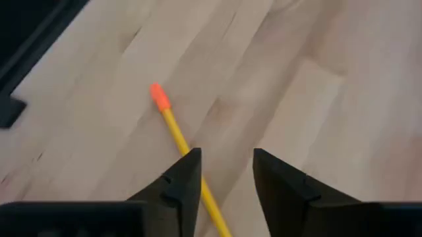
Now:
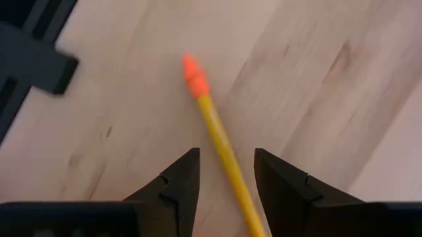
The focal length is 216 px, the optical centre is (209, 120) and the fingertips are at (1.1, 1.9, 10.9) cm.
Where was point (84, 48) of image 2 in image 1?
[32, 94]
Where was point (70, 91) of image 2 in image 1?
[15, 125]
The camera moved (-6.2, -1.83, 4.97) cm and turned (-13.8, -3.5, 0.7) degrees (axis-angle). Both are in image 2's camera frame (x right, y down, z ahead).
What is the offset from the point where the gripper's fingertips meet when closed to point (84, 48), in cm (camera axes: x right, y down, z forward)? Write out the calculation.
Same point in image 1: (32, 94)
Lens distortion: small
With the camera's turn undone = (32, 94) rotated by (13.8, 3.5, -0.7) degrees = (43, 43)
Shift in x = 43 - 84 = -41 px
Pixels from centre = 43 - 209 = -166 px
Depth = (focal length · move right - pixels from centre · move ahead) / shift = (216 · (-6.2) - (-166) · 4.97) / (-41) = (-1339.2 - (-825.02)) / (-41) = -514.18 / (-41) = 12.5 cm
Right of the camera = (x - centre x) · depth / focal length = (84 - 209) · 12.5 / 216 = -7.2 cm
Down from the camera = (y - centre y) · depth / focal length = (48 - 120) · 12.5 / 216 = -4.2 cm
From the fingertips = (right, down, depth) - fingertips = (-7.2, -4.2, 12.5) - (1.1, 1.9, 10.9) = (-8.3, -6.1, 1.6) cm
Between the fingers? no
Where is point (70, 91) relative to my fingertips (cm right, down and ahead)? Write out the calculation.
Same point in image 1: (15, 125)
Lens distortion: small
With the camera's turn undone = (15, 125) rotated by (13.8, 3.5, -0.7) degrees = (34, 76)
Shift in x = 34 - 70 = -36 px
Pixels from centre = 34 - 209 = -175 px
Depth = (focal length · move right - pixels from centre · move ahead) / shift = (216 · (-6.2) - (-175) · 4.97) / (-36) = (-1339.2 - (-869.75)) / (-36) = -469.45 / (-36) = 13.0 cm
Right of the camera ≈ -8.5 cm
Down from the camera ≈ -1.8 cm
From the fingertips = (right, down, depth) - fingertips = (-8.5, -1.8, 13.0) - (1.1, 1.9, 10.9) = (-9.6, -3.7, 2.1) cm
Between the fingers? no
